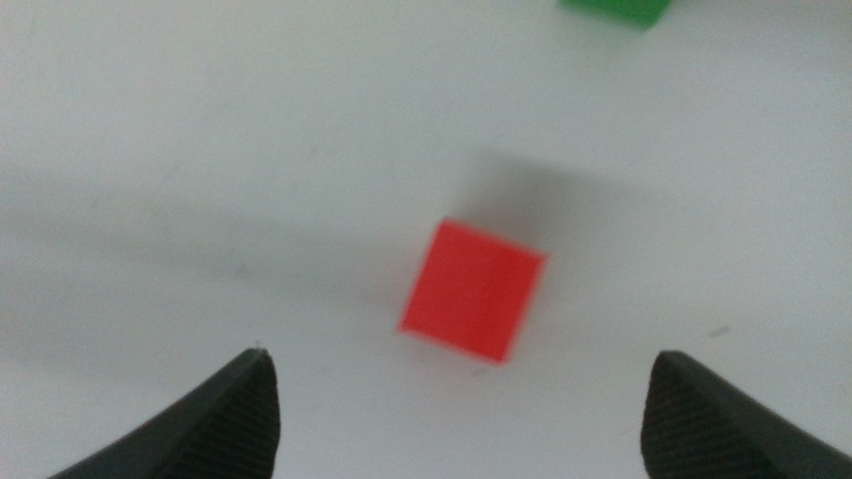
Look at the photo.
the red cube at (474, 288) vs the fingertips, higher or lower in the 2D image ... higher
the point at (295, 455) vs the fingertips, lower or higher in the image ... lower
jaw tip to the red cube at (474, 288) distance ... 4.2 inches
